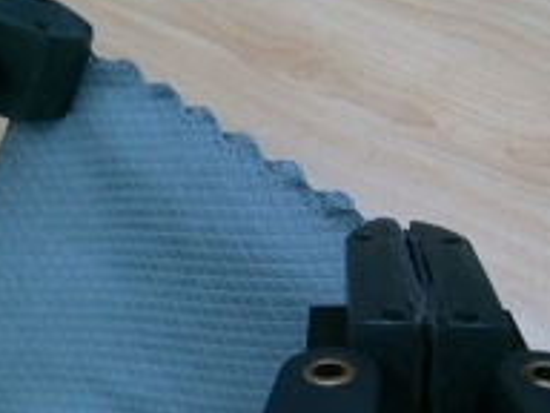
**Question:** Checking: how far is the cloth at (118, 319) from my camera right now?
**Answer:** 15.1 centimeters

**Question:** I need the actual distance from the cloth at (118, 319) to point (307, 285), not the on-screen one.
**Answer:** 5.4 centimeters

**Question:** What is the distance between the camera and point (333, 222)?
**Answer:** 12.4 centimeters

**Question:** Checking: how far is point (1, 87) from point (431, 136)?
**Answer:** 14.2 centimeters

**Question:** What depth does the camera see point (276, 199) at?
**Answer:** 12.9 centimeters

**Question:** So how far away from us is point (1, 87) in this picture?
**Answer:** 14.7 centimeters

